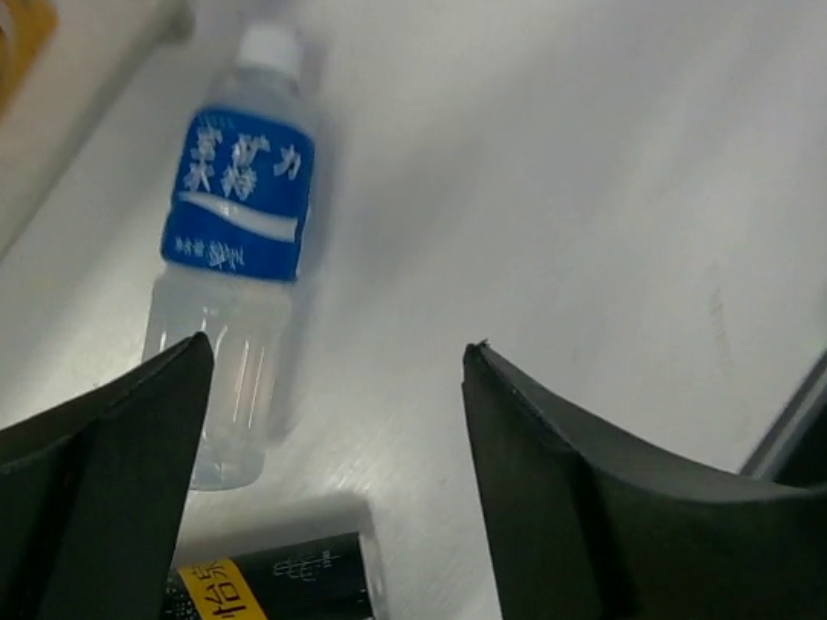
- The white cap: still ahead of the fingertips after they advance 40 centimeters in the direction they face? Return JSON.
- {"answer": false}
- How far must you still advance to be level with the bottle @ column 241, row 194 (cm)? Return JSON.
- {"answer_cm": 10.6}
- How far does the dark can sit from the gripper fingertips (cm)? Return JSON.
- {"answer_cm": 17.5}
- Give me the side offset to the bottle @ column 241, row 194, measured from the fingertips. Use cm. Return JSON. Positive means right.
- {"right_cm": -4.5}
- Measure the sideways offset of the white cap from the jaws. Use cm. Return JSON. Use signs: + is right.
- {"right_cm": -3.8}
